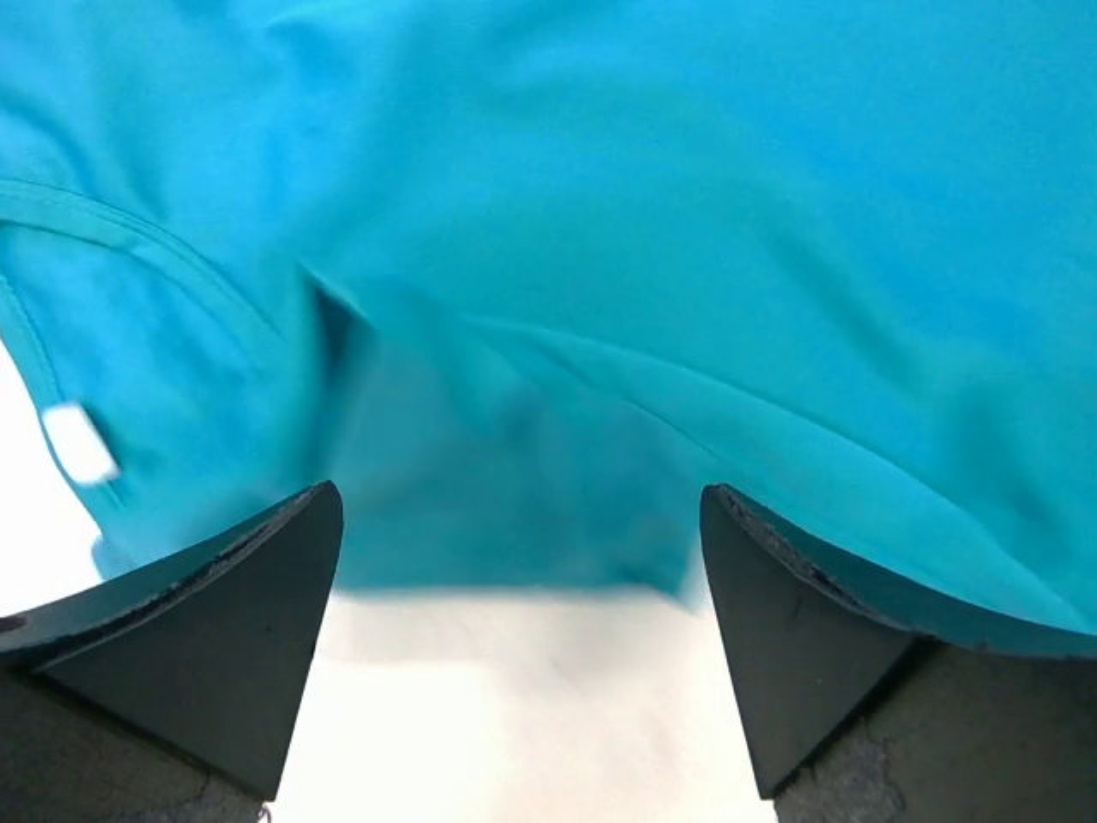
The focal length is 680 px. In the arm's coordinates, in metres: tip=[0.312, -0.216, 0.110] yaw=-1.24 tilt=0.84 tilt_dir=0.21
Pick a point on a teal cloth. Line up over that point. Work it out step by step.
Teal cloth: pixel (523, 270)
Spot straight below the gripper: (498, 451)
Error right in the picture ≈ 0.009 m
Error up in the picture ≈ 0.068 m
Picture right, in the arm's axes = (cos(yaw), sin(yaw)) = (cos(-1.24), sin(-1.24)) = (0.325, -0.946)
Picture up, in the arm's axes = (-sin(yaw), cos(yaw)) = (0.946, 0.325)
Move = error right · picture right + error up · picture up = 0.009 · (0.325, -0.946) + 0.068 · (0.946, 0.325) = (0.067, 0.014) m
Target = tip + move = (0.312, -0.216) + (0.067, 0.014) = (0.379, -0.202) m
Length of the move = √(0.067² + 0.014²) = 0.068 m
Lined up before moving (within 0.02 m)? 0.068 ≥ 0.02, so no
